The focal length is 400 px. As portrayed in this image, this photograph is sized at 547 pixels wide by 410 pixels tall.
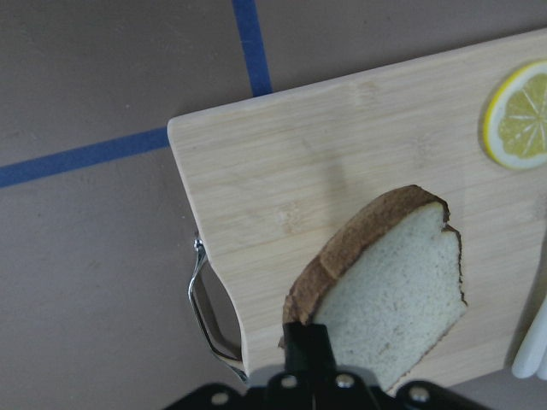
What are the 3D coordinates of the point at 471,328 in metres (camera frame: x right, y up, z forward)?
(0.134, -0.085, 0.272)

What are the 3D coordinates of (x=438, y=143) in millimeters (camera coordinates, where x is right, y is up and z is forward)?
(85, 32, 206)

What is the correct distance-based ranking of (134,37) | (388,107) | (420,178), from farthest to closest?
(420,178), (388,107), (134,37)

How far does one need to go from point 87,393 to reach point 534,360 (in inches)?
12.16

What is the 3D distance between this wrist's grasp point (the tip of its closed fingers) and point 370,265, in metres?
0.043

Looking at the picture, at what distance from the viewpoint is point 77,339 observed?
234mm

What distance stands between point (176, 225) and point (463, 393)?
0.273m

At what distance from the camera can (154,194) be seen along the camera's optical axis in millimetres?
205

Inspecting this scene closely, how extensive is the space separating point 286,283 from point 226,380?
9.5cm

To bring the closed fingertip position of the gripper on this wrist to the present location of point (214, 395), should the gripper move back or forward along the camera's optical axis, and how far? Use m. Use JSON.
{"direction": "back", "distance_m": 0.056}

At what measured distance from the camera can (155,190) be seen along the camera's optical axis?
0.204m

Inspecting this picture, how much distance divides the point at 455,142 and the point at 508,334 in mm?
162

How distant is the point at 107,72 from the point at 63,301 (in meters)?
0.129

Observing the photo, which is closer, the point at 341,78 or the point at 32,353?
the point at 341,78

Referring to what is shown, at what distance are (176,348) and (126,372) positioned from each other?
3.5cm

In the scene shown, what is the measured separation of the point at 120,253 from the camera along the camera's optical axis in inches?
8.47

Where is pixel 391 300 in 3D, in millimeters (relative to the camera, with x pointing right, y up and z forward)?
(50, -41, 171)

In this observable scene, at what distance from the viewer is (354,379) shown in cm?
11.4

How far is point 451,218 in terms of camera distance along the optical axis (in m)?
0.229

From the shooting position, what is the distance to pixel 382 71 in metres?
0.189

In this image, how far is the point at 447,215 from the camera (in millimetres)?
168

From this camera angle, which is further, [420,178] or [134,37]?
[420,178]

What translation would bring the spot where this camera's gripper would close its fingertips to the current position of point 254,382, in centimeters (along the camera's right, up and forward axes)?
(-2.5, -5.6, 9.5)

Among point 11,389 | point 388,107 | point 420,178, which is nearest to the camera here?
point 388,107

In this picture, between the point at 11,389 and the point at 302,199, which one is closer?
the point at 302,199

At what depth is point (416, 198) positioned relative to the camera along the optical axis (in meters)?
0.164

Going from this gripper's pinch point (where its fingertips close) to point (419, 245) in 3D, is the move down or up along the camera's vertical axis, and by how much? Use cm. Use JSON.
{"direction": "up", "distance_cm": 4.1}
